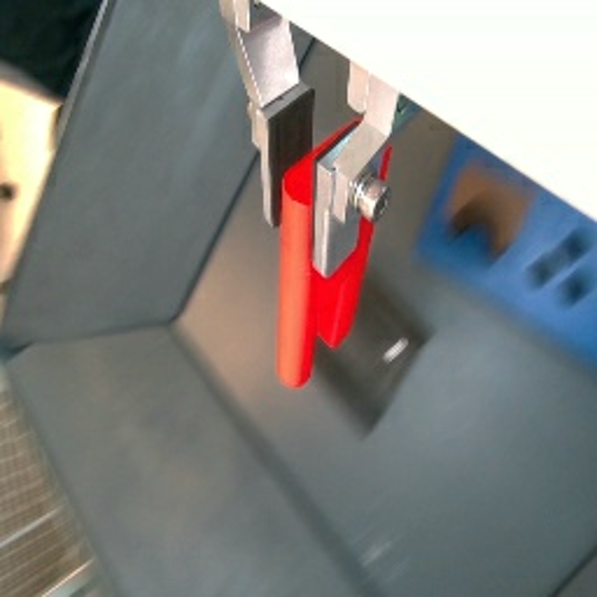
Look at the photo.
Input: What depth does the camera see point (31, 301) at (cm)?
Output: 50.0 cm
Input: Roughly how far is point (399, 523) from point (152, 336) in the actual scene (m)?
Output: 0.389 m
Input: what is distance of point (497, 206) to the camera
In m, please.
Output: 0.337 m
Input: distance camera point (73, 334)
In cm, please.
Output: 52.8 cm
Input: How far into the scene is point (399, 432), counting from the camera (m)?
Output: 0.419 m
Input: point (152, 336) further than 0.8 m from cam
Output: nope
